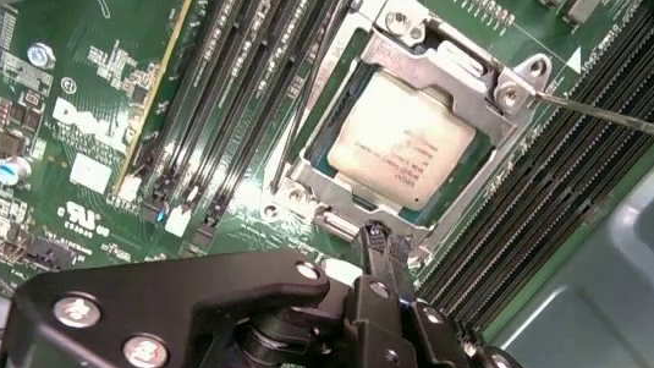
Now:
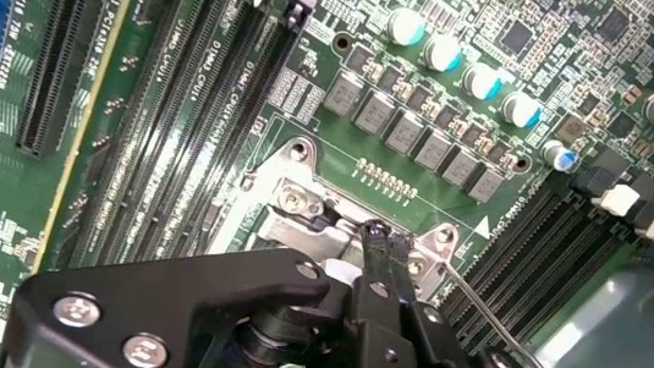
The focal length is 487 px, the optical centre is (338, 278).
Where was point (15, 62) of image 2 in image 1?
out of view
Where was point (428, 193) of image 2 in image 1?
[525, 20]
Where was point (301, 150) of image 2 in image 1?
out of view
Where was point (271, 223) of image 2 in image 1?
[377, 44]
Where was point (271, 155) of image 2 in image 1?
out of view
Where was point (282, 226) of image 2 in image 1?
[387, 49]
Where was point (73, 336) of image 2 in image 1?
on the gripper
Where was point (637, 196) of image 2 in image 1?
out of view
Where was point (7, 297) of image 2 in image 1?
[110, 139]
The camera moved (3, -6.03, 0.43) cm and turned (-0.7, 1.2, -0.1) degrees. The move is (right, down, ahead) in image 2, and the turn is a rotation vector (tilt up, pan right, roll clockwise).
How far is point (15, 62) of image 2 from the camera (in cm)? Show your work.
In image 1: out of view, so can't triangulate
Depth ~ 13.2 cm
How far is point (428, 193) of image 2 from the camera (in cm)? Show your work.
In image 1: (525, 20)
Lens distortion: small
Without the rotation = (525, 20) rotated by (0.7, -1.2, 0.1) degrees = (515, 15)
Parallax in y = 15 - 193 = -178 px
Pixels from centre = 15 - 278 = -263 px
Depth = (focal length * move down - pixels from centre * move ahead) / parallax = (487 * (-6.03) - (-263) * 0.43) / (-178) = (-2936.61 - (-113.09)) / (-178) = -2823.52 / (-178) = 15.9 cm
